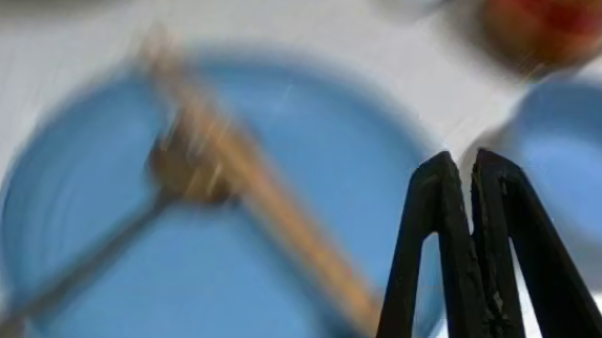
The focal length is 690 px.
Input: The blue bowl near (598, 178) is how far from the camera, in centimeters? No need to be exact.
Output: around 38 cm
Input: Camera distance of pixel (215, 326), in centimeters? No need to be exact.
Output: around 32 cm
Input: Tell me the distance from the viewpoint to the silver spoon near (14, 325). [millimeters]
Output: around 299 mm
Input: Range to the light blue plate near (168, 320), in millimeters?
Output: around 316 mm
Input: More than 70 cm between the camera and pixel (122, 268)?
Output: no
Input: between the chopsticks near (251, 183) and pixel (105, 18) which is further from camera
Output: pixel (105, 18)
